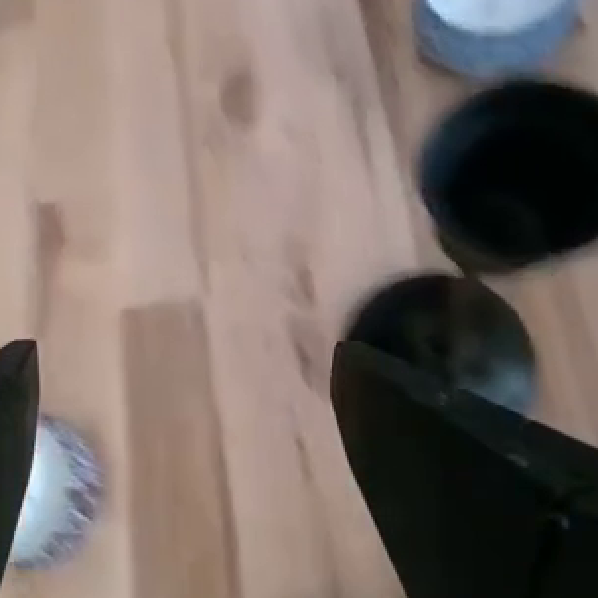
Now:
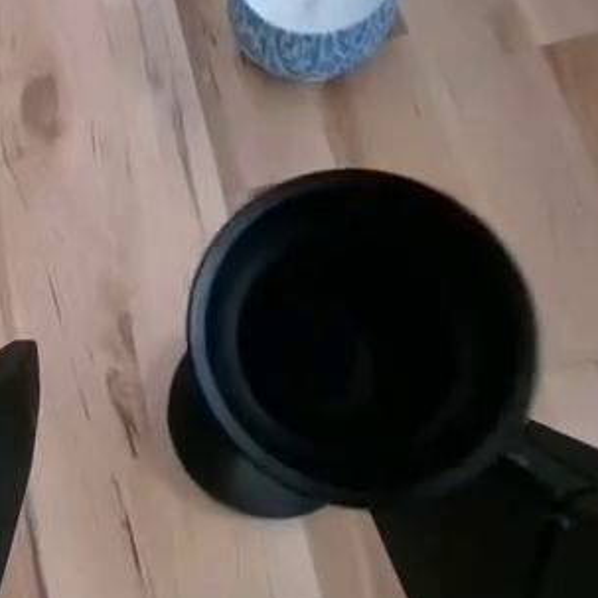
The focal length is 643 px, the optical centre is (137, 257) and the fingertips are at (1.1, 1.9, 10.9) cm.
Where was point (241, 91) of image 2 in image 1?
[419, 83]
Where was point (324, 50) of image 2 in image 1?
[501, 46]
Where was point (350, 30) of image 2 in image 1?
[527, 28]
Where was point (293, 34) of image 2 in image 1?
[471, 33]
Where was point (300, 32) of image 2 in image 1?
[478, 31]
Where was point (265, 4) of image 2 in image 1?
[446, 8]
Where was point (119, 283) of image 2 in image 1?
[300, 244]
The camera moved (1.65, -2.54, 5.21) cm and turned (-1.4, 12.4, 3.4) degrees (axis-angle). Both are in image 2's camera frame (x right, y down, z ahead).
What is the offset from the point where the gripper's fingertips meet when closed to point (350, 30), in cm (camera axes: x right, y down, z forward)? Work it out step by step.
Same point in image 1: (527, 28)
Lens distortion: small, but there's too little parallax to triangulate reliably
Depth by eye ≈ 22.7 cm
Right of the camera = (x - centre x) * depth / focal length = (350 - 137) * 22.7 / 643 = 7.5 cm
Down from the camera = (y - centre y) * depth / focal length = (30 - 257) * 22.7 / 643 = -8.0 cm
Offset = (right, down, depth) - fingertips = (7.5, -8.0, 22.7) - (1.1, 1.9, 10.9) = (6.4, -9.9, 11.8) cm
Between the fingers? no
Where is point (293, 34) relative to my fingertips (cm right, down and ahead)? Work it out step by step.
Same point in image 1: (471, 33)
Lens distortion: small, but there's too little parallax to triangulate reliably
Depth by eye ≈ 22.9 cm
Right of the camera = (x - centre x) * depth / focal length = (293 - 137) * 22.9 / 643 = 5.6 cm
Down from the camera = (y - centre y) * depth / focal length = (34 - 257) * 22.9 / 643 = -7.9 cm
Offset = (right, down, depth) - fingertips = (5.6, -7.9, 22.9) - (1.1, 1.9, 10.9) = (4.5, -9.8, 12.0) cm
Between the fingers? no
